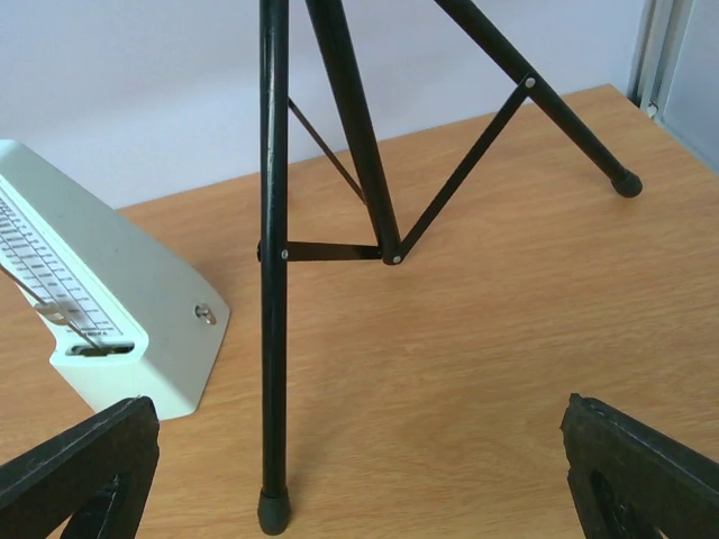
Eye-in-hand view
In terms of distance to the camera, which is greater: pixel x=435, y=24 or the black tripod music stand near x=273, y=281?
The more distant is pixel x=435, y=24.

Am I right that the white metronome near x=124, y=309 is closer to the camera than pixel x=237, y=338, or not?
yes

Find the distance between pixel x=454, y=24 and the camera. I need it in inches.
Somewhere near 17.6 in.

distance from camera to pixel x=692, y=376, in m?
I'd say 0.257 m.

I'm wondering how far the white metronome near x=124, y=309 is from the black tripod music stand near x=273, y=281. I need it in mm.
approx 127 mm

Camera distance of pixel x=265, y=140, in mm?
Roughly 202 mm from the viewpoint.

